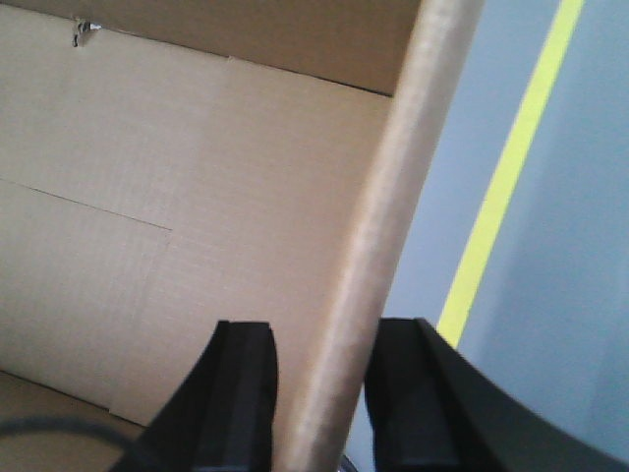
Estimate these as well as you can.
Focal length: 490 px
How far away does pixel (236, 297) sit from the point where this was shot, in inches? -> 11.7 in.
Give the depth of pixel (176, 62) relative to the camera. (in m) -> 0.333 m.
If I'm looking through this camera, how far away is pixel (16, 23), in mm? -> 353 mm.
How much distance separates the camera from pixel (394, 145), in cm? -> 8.5 cm.
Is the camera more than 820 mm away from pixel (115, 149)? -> No.
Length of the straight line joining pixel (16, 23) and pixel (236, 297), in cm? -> 26.0 cm.
